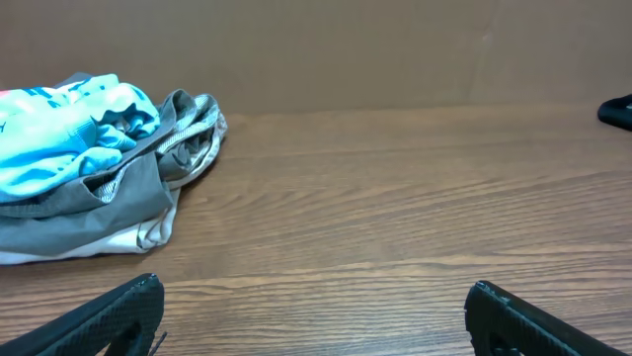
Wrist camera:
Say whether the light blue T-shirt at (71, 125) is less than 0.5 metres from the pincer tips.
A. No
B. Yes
B
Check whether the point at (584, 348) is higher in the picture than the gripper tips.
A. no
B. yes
A
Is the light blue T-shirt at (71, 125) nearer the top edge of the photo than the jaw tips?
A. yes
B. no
A
